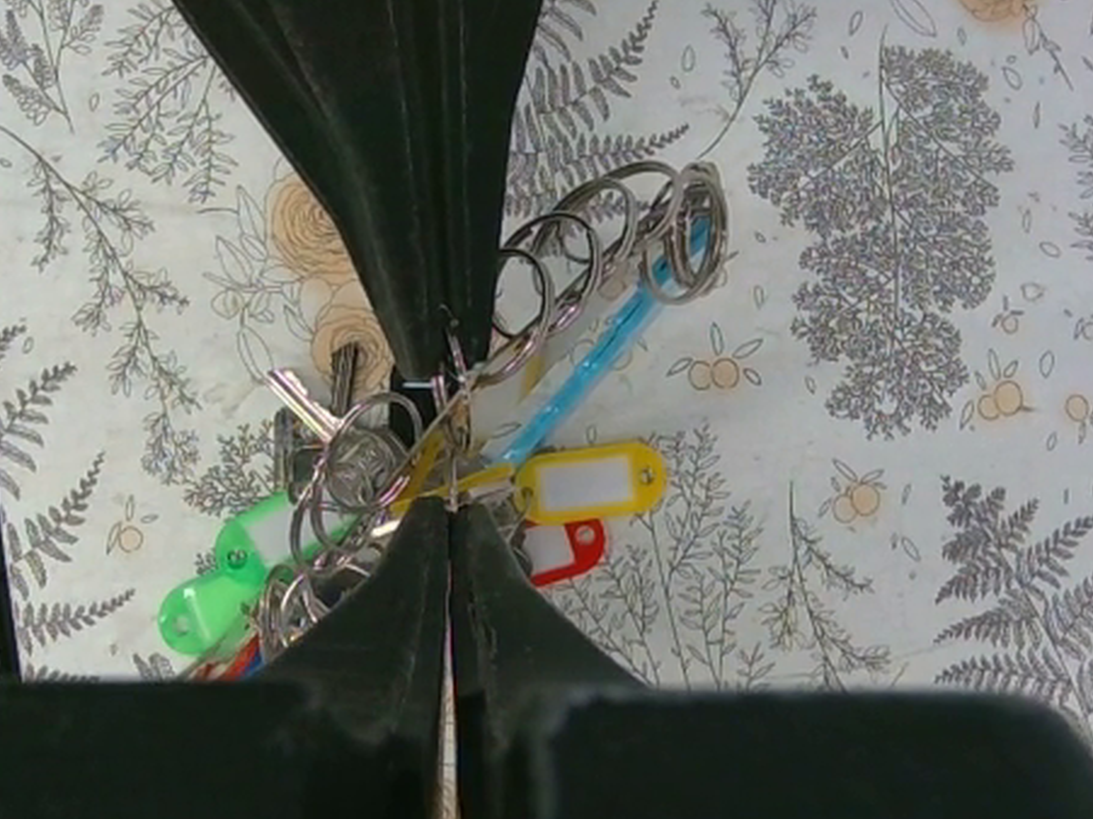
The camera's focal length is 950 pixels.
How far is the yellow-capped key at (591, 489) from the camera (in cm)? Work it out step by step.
Real span ≈ 2.1 cm
Edges: (586, 449), (595, 516)
Span in the image = √((595 - 586)² + (516 - 449)²) = 68 px
Depth = focal length × real span / span in the image = 950 × 2.1 / 68 = 29.3 cm
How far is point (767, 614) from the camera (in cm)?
29.9
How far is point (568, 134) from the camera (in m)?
0.304
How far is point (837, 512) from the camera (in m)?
0.302
